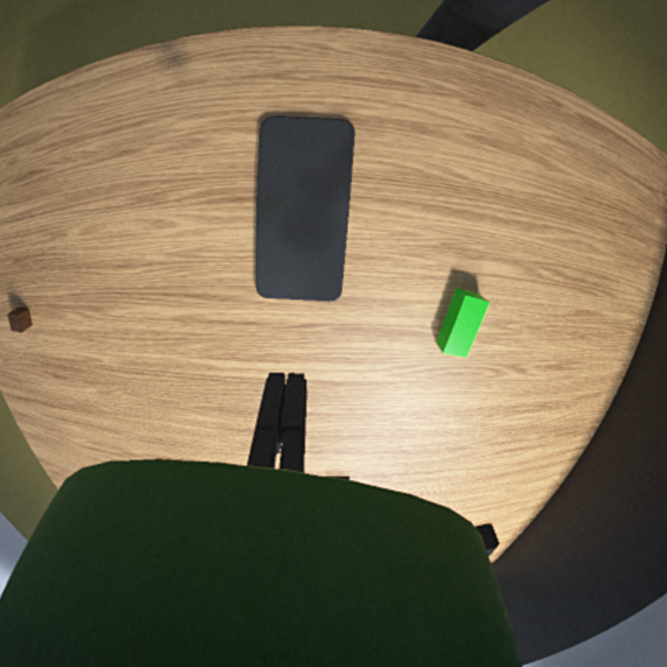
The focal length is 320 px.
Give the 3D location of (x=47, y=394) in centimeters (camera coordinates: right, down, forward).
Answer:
(-42.2, 9.3, 33.0)

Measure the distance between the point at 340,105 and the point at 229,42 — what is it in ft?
0.380

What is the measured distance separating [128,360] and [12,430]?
2.485 meters

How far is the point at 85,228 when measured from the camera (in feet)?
0.790

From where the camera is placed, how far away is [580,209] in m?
0.258

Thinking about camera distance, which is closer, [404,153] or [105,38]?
[404,153]

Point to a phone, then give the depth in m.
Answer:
[303, 206], 0.246 m

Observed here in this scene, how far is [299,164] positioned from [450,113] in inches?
5.62

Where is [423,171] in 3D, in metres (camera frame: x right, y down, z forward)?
(0.079, -0.139, 0.244)

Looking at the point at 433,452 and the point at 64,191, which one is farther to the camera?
the point at 433,452

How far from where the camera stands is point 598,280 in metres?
0.295

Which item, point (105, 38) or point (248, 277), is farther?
point (105, 38)

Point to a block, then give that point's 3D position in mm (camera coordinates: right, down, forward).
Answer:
[461, 322], at (121, -10, 285)

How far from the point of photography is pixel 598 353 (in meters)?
0.345

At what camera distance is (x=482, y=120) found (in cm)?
22.2

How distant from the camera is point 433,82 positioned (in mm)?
207

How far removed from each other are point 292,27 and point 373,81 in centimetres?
8.6

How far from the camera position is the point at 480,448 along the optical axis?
400mm

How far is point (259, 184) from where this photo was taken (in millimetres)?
235
